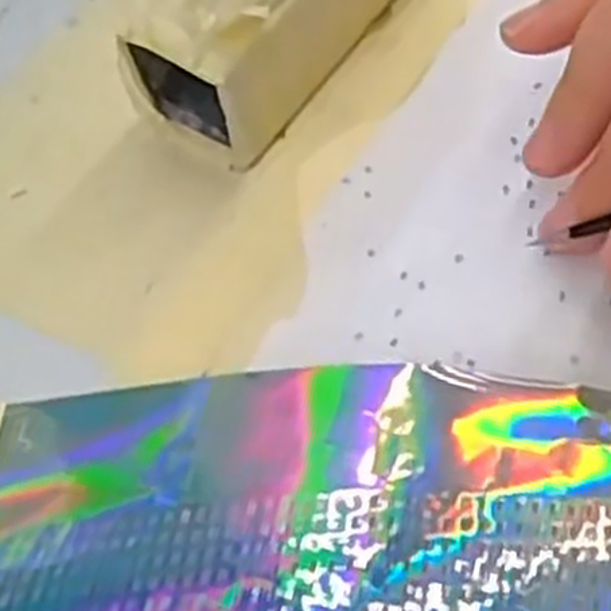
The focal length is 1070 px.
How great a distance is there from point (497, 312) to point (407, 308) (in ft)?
0.062

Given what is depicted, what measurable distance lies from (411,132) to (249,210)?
0.135 feet

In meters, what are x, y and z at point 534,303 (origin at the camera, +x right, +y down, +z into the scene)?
(0.047, 0.000, 0.219)

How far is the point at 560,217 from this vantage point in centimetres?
21.3

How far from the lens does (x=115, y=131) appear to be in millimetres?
259

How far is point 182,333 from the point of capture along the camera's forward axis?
0.229 metres

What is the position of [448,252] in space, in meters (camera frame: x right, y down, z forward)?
(0.031, -0.011, 0.229)

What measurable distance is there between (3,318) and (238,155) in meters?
0.062

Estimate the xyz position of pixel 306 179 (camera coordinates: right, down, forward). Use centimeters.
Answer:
(0.0, -2.9, 24.3)

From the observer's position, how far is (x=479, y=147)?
240 mm

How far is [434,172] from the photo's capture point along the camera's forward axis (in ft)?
0.784

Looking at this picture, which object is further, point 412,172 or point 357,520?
point 412,172

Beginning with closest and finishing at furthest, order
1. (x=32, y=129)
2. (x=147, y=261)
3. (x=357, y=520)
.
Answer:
(x=357, y=520) < (x=147, y=261) < (x=32, y=129)

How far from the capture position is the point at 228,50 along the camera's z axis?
8.77 inches

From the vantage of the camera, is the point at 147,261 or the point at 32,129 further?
the point at 32,129

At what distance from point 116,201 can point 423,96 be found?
0.246ft

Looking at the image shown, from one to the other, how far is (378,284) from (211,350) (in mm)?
37

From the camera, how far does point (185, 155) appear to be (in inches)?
9.97

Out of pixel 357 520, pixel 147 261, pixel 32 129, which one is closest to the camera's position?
pixel 357 520

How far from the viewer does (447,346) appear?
8.59 inches

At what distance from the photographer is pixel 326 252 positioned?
0.766 feet

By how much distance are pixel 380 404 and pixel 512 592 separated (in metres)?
0.043
